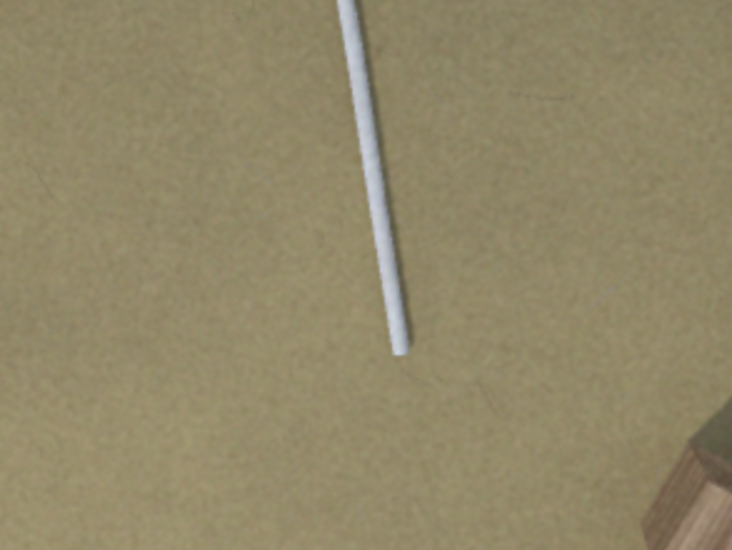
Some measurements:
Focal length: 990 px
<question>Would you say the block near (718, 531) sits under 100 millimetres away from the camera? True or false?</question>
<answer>false</answer>
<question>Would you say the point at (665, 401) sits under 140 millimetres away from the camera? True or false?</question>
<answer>false</answer>
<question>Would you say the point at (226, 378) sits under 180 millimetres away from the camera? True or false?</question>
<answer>false</answer>
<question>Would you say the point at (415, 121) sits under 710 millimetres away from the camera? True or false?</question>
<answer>true</answer>
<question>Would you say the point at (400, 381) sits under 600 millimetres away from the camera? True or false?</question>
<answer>true</answer>
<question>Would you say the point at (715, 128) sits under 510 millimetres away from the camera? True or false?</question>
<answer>true</answer>
